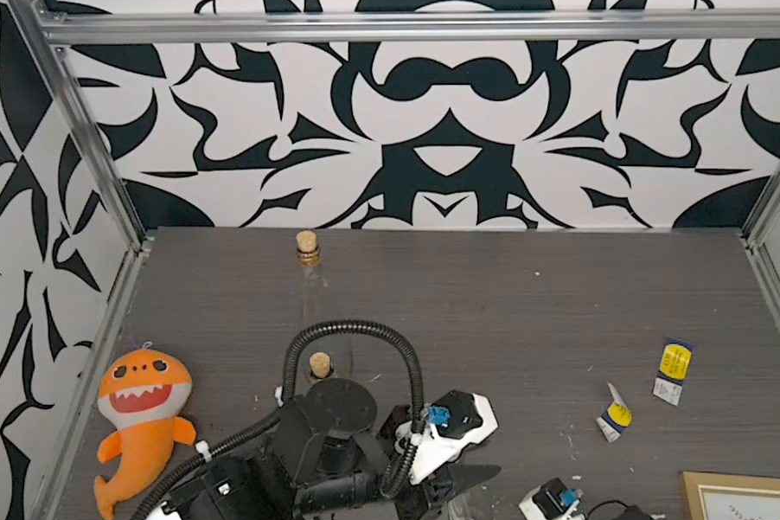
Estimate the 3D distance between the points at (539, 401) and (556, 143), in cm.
44.2
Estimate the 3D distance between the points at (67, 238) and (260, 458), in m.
0.712
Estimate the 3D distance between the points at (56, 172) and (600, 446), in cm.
93.4
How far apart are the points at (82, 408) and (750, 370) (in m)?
1.075
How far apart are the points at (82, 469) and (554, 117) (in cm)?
91.4
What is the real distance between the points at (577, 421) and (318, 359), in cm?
44.7
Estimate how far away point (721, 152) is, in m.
1.143
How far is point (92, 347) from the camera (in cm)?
112.3
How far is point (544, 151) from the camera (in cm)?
114.0
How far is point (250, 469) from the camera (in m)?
0.530
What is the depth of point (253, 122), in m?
1.084
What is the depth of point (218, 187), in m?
1.182
